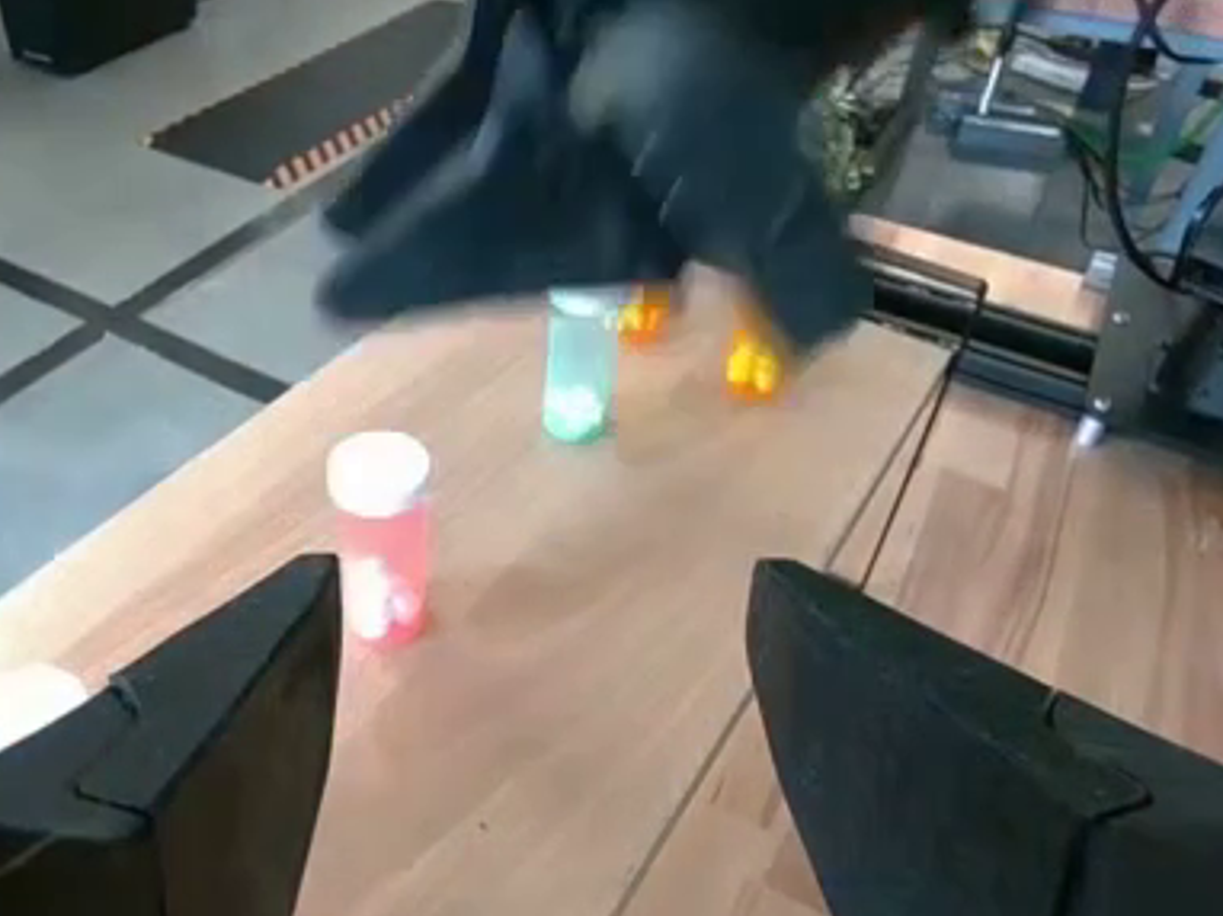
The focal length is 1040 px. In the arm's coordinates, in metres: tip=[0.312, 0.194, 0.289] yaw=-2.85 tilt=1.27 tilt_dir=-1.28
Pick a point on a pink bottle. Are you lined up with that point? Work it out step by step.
Pink bottle: pixel (382, 466)
Going straight down, the gripper lands: below the image
Offset right in the image ≈ -0.034 m
Offset up in the image ≈ 0.131 m
Image right, in the arm's axes = (cos(yaw), sin(yaw)) = (cos(-2.85), sin(-2.85)) = (-0.958, -0.287)
Image up, in the arm's axes = (-sin(yaw), cos(yaw)) = (0.287, -0.958)
Move = offset right × image right + offset up × image up = -0.034 × (-0.958, -0.287) + 0.131 × (0.287, -0.958) = (0.070, -0.116) m
New position = tip + move = (0.312, 0.194) + (0.070, -0.116) = (0.382, 0.078) m
Distance to move = √(0.070² + (-0.116)²) = 0.135 m
Lined up (within 0.02 m)? 0.135 ≥ 0.02, so no
